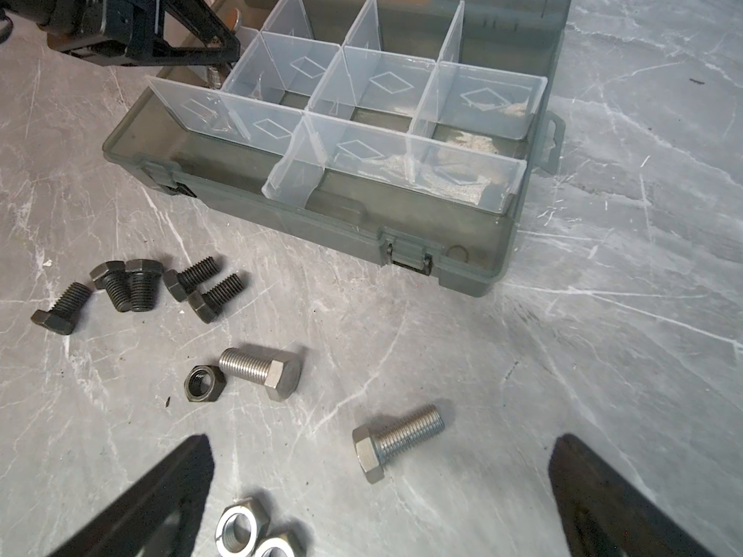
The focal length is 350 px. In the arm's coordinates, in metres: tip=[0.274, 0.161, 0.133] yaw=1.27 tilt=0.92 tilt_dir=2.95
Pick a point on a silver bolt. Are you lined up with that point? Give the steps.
Silver bolt: pixel (382, 445)
Where the gripper would land if it went straight down: (404, 441)
Gap right in the image ~ -0.012 m
Gap up in the image ~ -0.002 m
Image right, in the arm's axes = (cos(yaw), sin(yaw)) = (cos(1.27), sin(1.27)) = (0.296, 0.955)
Image up, in the arm's axes = (-sin(yaw), cos(yaw)) = (-0.955, 0.296)
Move = gap right * image right + gap up * image up = -0.012 * (0.296, 0.955) + (-0.002) * (-0.955, 0.296) = (-0.002, -0.012) m
New position = tip + move = (0.274, 0.161) + (-0.002, -0.012) = (0.272, 0.149) m
Length of the move = sqrt((-0.002)**2 + (-0.012)**2) = 0.012 m
Lined up (within 0.02 m)? 0.012 < 0.02, so yes
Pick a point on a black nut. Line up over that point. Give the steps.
Black nut: pixel (206, 378)
Where the gripper would land if it went straight down: (404, 441)
Gap right in the image ~ -0.131 m
Gap up in the image ~ 0.036 m
Image right, in the arm's axes = (cos(yaw), sin(yaw)) = (cos(1.27), sin(1.27)) = (0.296, 0.955)
Image up, in the arm's axes = (-sin(yaw), cos(yaw)) = (-0.955, 0.296)
Move = gap right * image right + gap up * image up = -0.131 * (0.296, 0.955) + 0.036 * (-0.955, 0.296) = (-0.073, -0.114) m
New position = tip + move = (0.274, 0.161) + (-0.073, -0.114) = (0.201, 0.047) m
Length of the move = sqrt((-0.073)**2 + (-0.114)**2) = 0.135 m
Lined up to begin with (within 0.02 m)? 0.135 >= 0.02, so no
